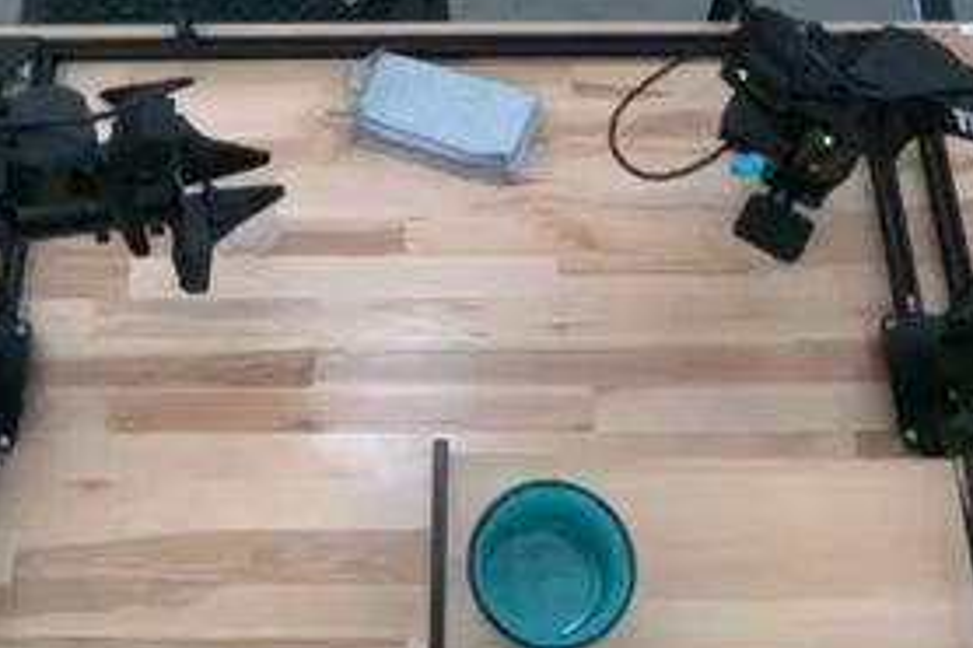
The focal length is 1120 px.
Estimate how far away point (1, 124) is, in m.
0.742
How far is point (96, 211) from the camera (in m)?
0.824
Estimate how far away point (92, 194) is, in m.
0.819
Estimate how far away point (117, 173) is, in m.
0.824
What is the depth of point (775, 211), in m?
0.957
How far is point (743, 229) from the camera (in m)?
0.958
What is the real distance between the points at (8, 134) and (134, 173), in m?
0.102
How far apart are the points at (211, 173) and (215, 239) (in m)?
0.124
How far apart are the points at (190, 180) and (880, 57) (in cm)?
53.9
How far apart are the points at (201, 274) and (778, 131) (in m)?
0.493
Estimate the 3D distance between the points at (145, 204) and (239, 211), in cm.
7.4
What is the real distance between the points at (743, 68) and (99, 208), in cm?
51.0
